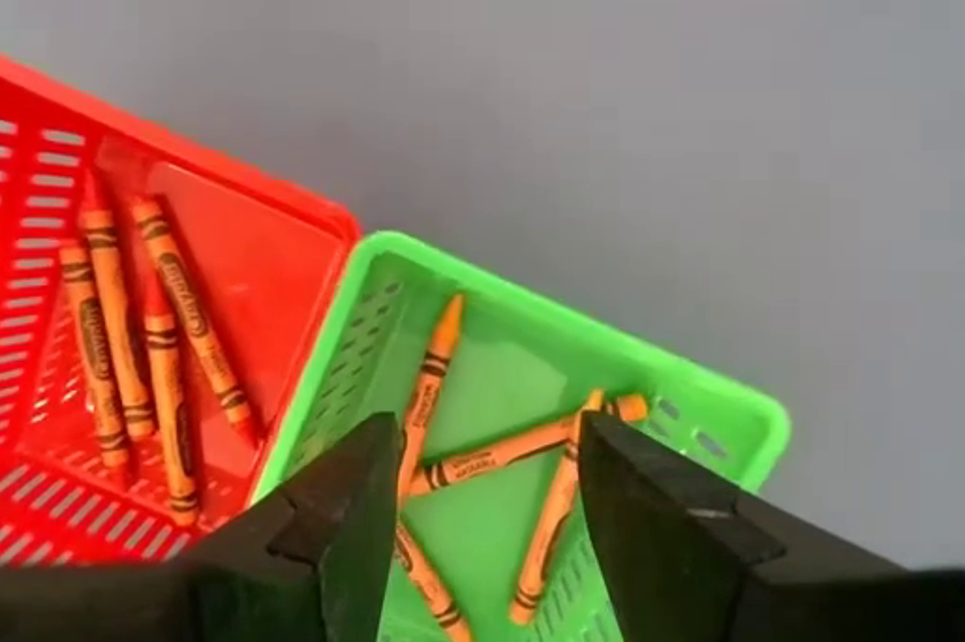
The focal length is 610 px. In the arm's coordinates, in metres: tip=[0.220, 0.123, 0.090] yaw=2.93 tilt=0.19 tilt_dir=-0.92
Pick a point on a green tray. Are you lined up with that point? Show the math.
Green tray: pixel (524, 366)
Spot straight below the gripper: (511, 326)
Gap right in the image: about 0.005 m
Gap up in the image: about -0.013 m
Image right, in the arm's axes = (cos(yaw), sin(yaw)) = (cos(2.93), sin(2.93)) = (-0.978, 0.210)
Image up, in the arm's axes = (-sin(yaw), cos(yaw)) = (-0.210, -0.978)
Move = gap right * image right + gap up * image up = 0.005 * (-0.978, 0.210) + (-0.013) * (-0.210, -0.978) = (-0.002, 0.014) m
Goal = tip + move = (0.220, 0.123) + (-0.002, 0.014) = (0.218, 0.137) m
Length of the move = sqrt((-0.002)^2 + 0.014^2) = 0.014 m
Lined up (within 0.02 m)? 0.014 < 0.02, so yes
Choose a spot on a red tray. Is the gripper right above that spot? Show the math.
Red tray: pixel (59, 321)
Spot straight below the gripper: (511, 326)
Gap right in the image: about -0.157 m
Gap up in the image: about -0.003 m
Image right, in the arm's axes = (cos(yaw), sin(yaw)) = (cos(2.93), sin(2.93)) = (-0.978, 0.210)
Image up, in the arm's axes = (-sin(yaw), cos(yaw)) = (-0.210, -0.978)
Move = gap right * image right + gap up * image up = -0.157 * (-0.978, 0.210) + (-0.003) * (-0.210, -0.978) = (0.154, -0.030) m
Goal = tip + move = (0.220, 0.123) + (0.154, -0.030) = (0.374, 0.093) m
Length of the move = sqrt(0.154^2 + (-0.030)^2) = 0.157 m
Lined up (within 0.02 m)? 0.157 >= 0.02, so no
